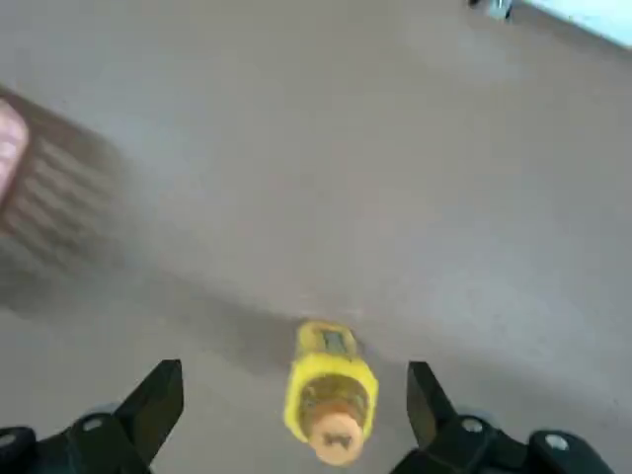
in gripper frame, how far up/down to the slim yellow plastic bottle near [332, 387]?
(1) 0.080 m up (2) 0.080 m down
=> 2
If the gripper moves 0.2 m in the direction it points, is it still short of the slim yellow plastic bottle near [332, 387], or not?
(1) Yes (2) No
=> 2
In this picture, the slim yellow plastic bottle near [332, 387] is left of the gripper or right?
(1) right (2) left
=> 1
